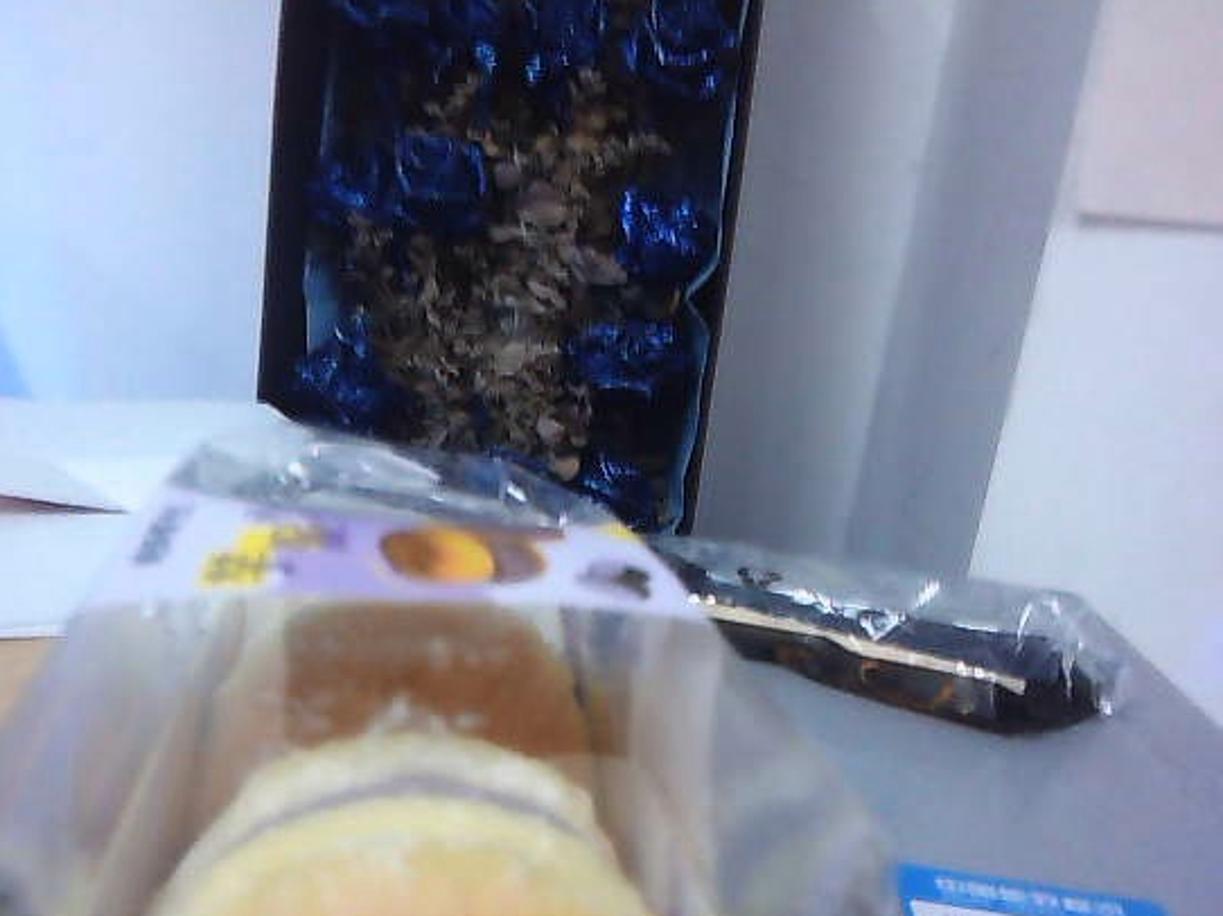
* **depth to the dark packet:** 237 millimetres.
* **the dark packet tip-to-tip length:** 93 millimetres.
